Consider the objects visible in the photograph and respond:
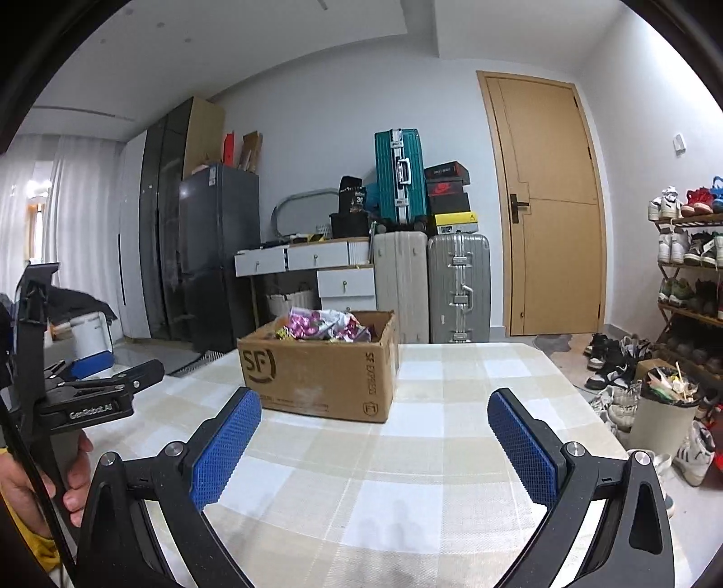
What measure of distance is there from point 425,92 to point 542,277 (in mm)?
1901

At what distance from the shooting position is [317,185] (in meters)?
2.139

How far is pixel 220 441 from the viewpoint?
0.069 m

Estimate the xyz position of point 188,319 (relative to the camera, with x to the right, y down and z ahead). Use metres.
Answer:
(-1.703, 0.051, 2.119)

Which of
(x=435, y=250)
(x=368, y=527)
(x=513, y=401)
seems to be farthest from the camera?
(x=435, y=250)

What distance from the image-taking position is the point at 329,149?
2.050 metres

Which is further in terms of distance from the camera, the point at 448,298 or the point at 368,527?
the point at 448,298

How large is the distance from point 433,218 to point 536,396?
150.7 cm

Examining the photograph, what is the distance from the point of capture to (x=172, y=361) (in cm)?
185.4

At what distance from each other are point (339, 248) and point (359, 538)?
1670 mm

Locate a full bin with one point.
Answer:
(664, 412)

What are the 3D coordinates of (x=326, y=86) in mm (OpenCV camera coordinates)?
(-448, -2099, 1902)

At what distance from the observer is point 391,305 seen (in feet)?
5.719

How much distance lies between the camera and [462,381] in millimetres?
427

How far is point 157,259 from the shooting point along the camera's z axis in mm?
2108

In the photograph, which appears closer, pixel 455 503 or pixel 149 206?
pixel 455 503

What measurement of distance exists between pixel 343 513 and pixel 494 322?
2222 mm

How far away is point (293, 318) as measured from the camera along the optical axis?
39.9cm
